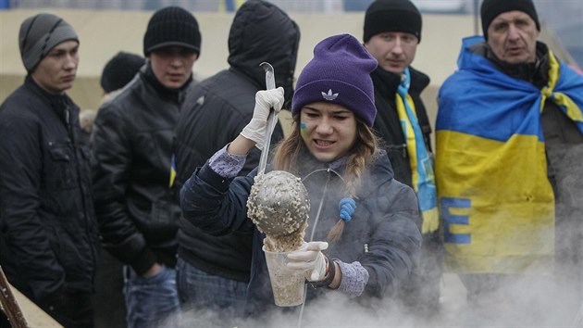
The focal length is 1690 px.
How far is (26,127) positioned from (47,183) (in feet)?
0.97

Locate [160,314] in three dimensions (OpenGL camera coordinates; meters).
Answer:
(-0.67, -0.77, -8.67)

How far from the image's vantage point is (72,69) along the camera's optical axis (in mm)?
7910

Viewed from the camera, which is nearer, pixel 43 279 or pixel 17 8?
pixel 43 279

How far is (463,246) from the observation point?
7.73 m

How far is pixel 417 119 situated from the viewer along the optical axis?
24.6 ft

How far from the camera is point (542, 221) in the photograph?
7.69m

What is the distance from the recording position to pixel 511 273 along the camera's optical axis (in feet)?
25.3

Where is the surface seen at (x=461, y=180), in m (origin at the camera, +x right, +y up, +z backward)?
(0.77, -0.07, -7.70)

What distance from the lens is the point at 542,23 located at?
12016 mm

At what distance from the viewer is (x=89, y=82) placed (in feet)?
42.3

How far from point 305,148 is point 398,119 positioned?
2089mm

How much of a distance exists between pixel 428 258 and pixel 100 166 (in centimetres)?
189

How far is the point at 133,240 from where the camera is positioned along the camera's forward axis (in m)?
8.62

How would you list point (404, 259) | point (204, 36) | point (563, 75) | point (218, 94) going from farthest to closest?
point (204, 36) > point (563, 75) > point (218, 94) > point (404, 259)

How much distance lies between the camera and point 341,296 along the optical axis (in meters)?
5.11

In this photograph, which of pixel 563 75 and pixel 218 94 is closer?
pixel 218 94

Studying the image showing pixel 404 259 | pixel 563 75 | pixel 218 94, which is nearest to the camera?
pixel 404 259

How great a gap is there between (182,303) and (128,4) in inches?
326

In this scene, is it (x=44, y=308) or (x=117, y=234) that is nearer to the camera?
(x=44, y=308)

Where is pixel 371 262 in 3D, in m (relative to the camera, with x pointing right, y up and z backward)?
(0.23, -0.29, -4.94)

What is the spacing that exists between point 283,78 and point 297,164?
1.71 metres

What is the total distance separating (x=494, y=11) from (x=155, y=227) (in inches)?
82.8
